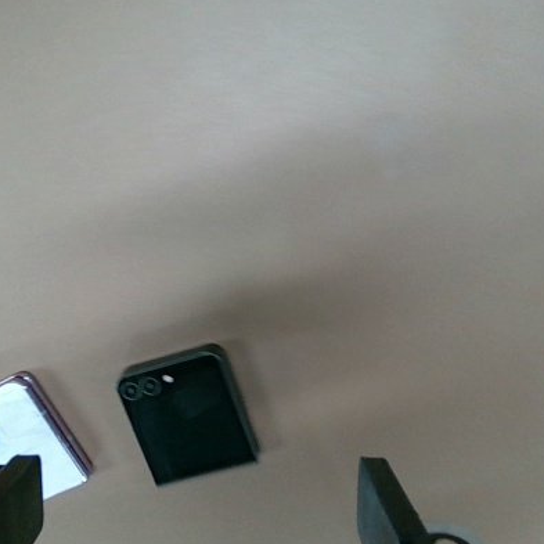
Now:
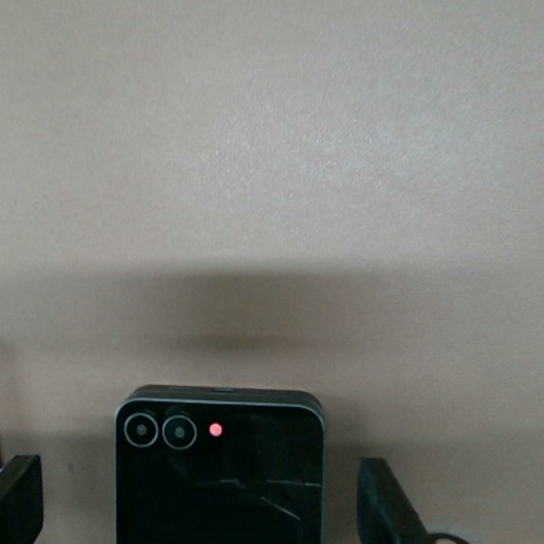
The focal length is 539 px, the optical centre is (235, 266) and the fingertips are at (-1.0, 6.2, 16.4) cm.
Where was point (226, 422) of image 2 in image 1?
[174, 373]
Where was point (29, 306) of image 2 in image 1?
[51, 347]
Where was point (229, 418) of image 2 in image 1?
[173, 371]
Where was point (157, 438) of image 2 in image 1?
[141, 393]
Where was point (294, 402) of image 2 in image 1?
[202, 353]
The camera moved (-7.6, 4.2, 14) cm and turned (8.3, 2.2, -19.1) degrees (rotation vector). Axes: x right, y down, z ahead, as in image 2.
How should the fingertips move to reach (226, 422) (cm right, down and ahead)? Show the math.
Match in image 1: (174, 373)
Lens distortion: small
Corrected for the turn = (174, 373) rotated by (-8.3, -2.2, 19.1) degrees = (104, 426)
Parallax in x = 104 − 226 = -122 px
Pixels from centre = 104 − 235 = -131 px
Depth = (focal length × move right − pixels from centre × move ahead) / parallax = (539 × (-7.6) − (-131) × 14) / (-122) = (-4096.4 − (-1834)) / (-122) = -2262.4 / (-122) = 18.5 cm
Right of the camera = (x − centre x) × depth / focal length = (226 − 235) × 18.5 / 539 = -0.3 cm
Down from the camera = (y − centre y) × depth / focal length = (422 − 266) × 18.5 / 539 = 5.4 cm
Offset = (right, down, depth) − fingertips = (-0.3, 5.4, 18.5) − (-1.0, 6.2, 16.4) = (0.7, -0.8, 2.1) cm
If I closed now, would that point be between the fingertips? no
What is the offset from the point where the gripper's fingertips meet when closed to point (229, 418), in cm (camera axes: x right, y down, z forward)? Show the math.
Match in image 1: (173, 371)
Lens distortion: small
Corrected for the turn = (173, 371) rotated by (-8.3, -2.2, 19.1) degrees = (104, 423)
Parallax in x = 104 − 229 = -125 px
Pixels from centre = 104 − 235 = -131 px
Depth = (focal length × move right − pixels from centre × move ahead) / parallax = (539 × (-7.6) − (-131) × 14) / (-125) = (-4096.4 − (-1834)) / (-125) = -2262.4 / (-125) = 18.1 cm
Right of the camera = (x − centre x) × depth / focal length = (229 − 235) × 18.1 / 539 = -0.2 cm
Down from the camera = (y − centre y) × depth / focal length = (418 − 266) × 18.1 / 539 = 5.1 cm
Offset = (right, down, depth) − fingertips = (-0.2, 5.1, 18.1) − (-1.0, 6.2, 16.4) = (0.8, -1.1, 1.7) cm
If I closed now, would that point be between the fingertips? no
